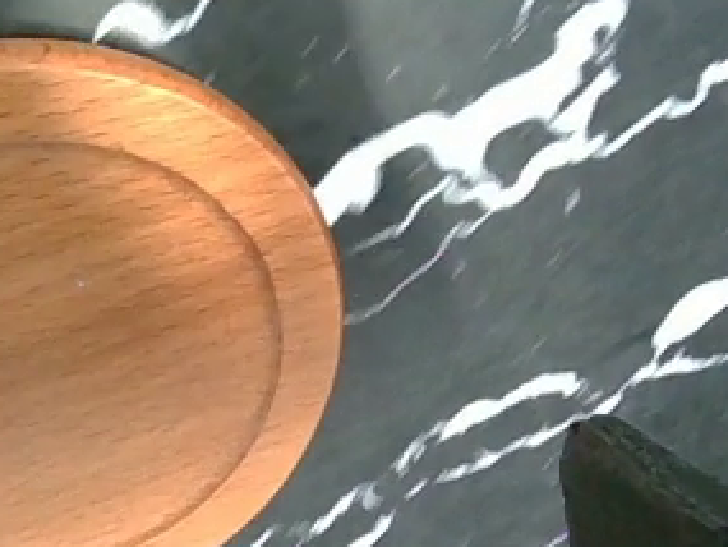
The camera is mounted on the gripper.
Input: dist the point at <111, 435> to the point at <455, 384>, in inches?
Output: 2.4 inches
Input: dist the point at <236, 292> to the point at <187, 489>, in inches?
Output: 1.3 inches
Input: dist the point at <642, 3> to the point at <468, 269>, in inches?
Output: 1.9 inches
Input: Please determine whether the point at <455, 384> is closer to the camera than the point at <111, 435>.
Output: Nope
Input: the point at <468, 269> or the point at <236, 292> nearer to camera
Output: The point at <236, 292>
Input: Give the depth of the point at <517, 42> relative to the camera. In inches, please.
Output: 6.3 inches
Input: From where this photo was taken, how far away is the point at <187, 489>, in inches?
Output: 6.5 inches
